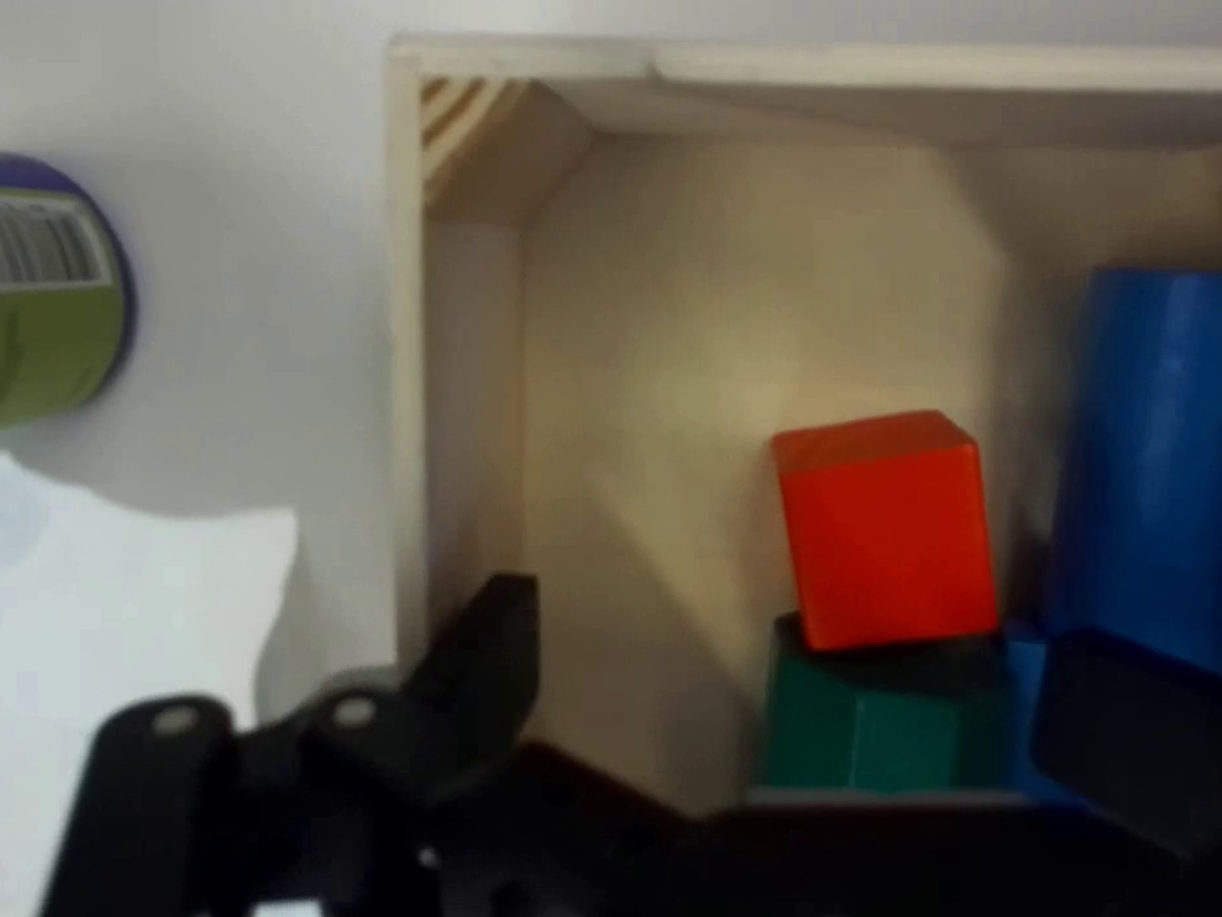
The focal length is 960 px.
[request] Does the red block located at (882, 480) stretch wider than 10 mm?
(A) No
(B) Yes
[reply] B
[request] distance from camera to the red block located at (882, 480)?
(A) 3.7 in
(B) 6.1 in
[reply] B
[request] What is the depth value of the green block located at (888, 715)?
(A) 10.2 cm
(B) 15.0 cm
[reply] B
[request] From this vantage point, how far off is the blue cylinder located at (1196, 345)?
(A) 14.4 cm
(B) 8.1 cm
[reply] A
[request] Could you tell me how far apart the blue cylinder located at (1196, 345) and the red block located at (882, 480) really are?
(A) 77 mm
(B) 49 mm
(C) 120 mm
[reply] B
